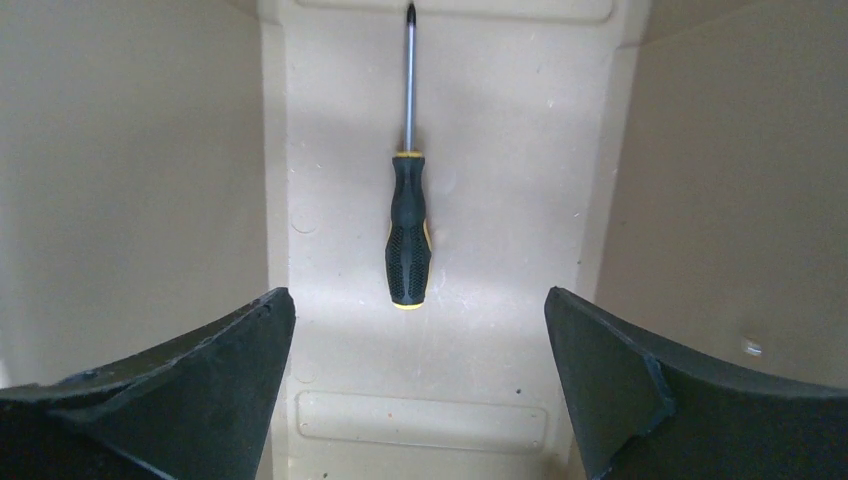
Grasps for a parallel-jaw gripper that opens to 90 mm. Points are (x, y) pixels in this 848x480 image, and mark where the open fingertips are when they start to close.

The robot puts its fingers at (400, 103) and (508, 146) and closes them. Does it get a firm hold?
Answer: No

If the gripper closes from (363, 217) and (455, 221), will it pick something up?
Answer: Yes

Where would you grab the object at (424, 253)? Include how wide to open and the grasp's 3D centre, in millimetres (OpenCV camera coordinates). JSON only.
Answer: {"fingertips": [[370, 214], [449, 219]], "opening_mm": 44, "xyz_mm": [-8, -15, 240]}

